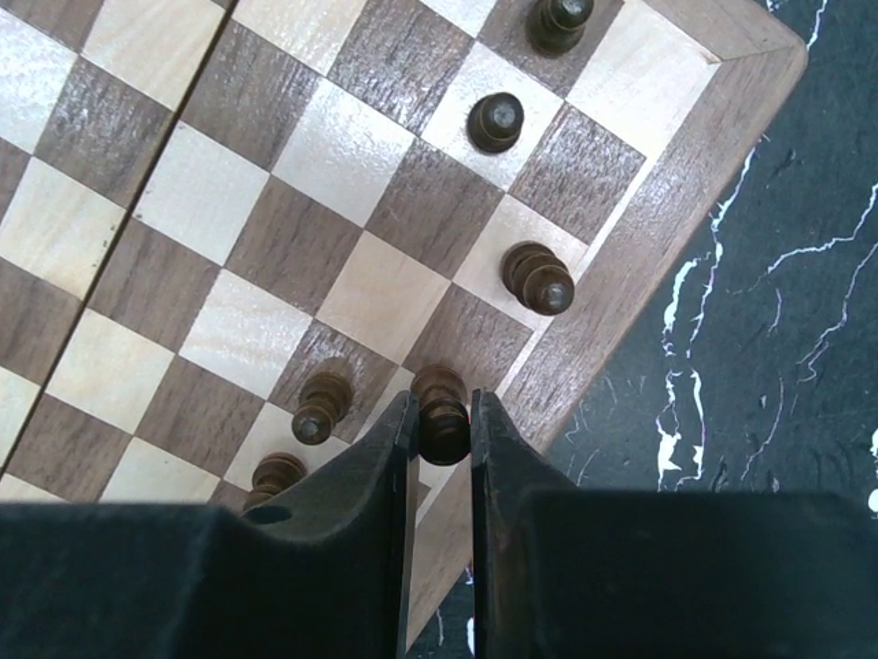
> How far must I push the gripper forward so the fingertips line up with the board located at (x=211, y=218)?
[A] 8.2 cm [B] 5.3 cm [C] 3.4 cm
[B] 5.3 cm
> Is the dark pawn located at (x=498, y=110) leftwards compared to the claw?
[A] Yes [B] No
[B] No
> In which lateral direction, left or right, does the board located at (x=211, y=218) sit relative to the gripper?
[A] right [B] left
[B] left
> How far forward of the tool tip is the dark pawn located at (x=498, y=110), along the tool axis?
[A] 10.7 cm [B] 22.7 cm [C] 2.4 cm [D] 5.0 cm
[D] 5.0 cm
